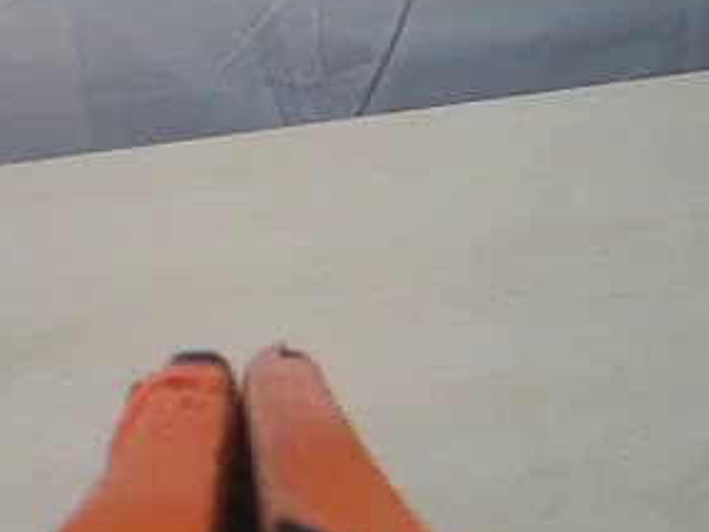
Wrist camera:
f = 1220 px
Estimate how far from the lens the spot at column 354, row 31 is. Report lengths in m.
Around 0.766 m
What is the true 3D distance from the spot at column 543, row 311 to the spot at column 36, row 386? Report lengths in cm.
Around 21.5 cm
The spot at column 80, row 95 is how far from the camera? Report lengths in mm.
Around 763 mm
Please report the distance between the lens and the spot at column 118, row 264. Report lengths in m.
Around 0.590 m
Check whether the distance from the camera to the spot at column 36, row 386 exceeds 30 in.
No
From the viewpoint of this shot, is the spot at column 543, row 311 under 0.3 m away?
No
